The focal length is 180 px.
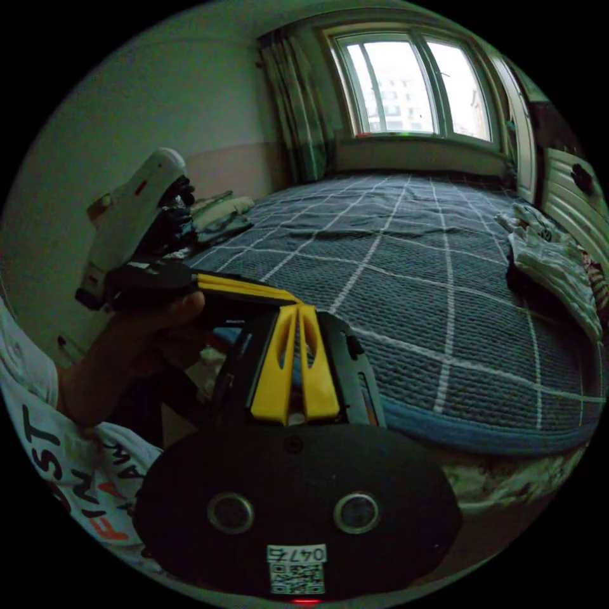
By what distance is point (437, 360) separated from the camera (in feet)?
0.814

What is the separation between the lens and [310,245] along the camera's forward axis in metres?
0.621

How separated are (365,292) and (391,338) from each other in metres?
0.137

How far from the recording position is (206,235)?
2.897 ft

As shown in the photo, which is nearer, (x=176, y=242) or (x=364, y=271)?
(x=364, y=271)

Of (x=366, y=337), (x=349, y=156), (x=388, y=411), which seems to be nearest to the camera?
(x=388, y=411)

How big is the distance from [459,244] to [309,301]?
580mm

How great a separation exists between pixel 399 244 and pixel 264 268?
0.459 meters

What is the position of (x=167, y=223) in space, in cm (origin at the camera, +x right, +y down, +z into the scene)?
(-73.0, -45.5, 71.6)

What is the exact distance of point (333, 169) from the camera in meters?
1.996

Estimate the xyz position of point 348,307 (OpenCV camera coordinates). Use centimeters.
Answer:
(9.5, -0.3, 37.5)

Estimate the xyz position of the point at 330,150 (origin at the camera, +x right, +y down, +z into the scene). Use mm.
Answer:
(346, -2080, 1771)

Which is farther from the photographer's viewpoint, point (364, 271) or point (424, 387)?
point (364, 271)

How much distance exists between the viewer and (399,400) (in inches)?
8.84

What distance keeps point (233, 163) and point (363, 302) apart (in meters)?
2.097

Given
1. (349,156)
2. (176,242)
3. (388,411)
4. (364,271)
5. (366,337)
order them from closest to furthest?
1. (388,411)
2. (366,337)
3. (364,271)
4. (176,242)
5. (349,156)

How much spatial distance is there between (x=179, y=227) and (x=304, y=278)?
85.1 centimetres

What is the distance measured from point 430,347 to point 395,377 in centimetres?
9.1

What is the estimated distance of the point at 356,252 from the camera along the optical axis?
1.737 ft

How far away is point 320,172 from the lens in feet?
6.325

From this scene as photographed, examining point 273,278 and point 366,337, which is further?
point 273,278

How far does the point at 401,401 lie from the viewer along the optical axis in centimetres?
22.2

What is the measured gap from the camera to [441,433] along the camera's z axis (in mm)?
167
